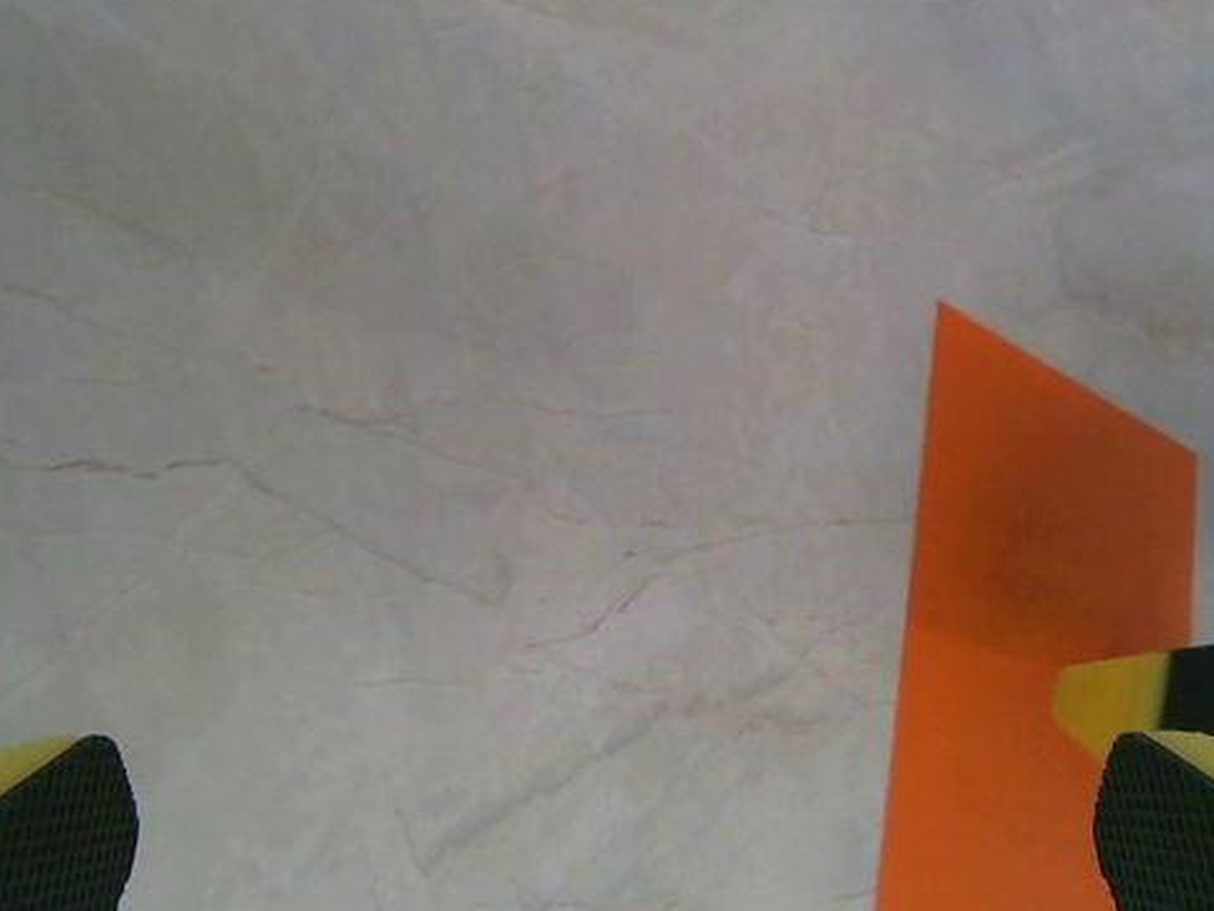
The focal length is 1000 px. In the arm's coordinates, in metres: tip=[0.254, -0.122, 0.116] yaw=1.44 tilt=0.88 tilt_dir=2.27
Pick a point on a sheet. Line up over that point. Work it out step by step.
Sheet: at (1035, 636)
Where the gripper would land: (237, 684)
Gap right in the picture: about 0.261 m
Gap up in the picture: about -0.006 m, ignoring height (the point only appears above the landing spot because of the viewpoint)
Picture right, in the arm's axes = (cos(yaw), sin(yaw)) = (cos(1.44), sin(1.44)) = (0.130, 0.991)
Picture up, in the arm's axes = (-sin(yaw), cos(yaw)) = (-0.991, 0.130)
Move = gap right * picture right + gap up * picture up = 0.261 * (0.130, 0.991) + (-0.006) * (-0.991, 0.130) = (0.040, 0.258) m
Goal = tip + move = (0.254, -0.122) + (0.040, 0.258) = (0.294, 0.136) m
Distance to move = sqrt(0.040^2 + 0.258^2) = 0.261 m
Lined up before the move (within 0.02 m)? 0.261 >= 0.02, so no
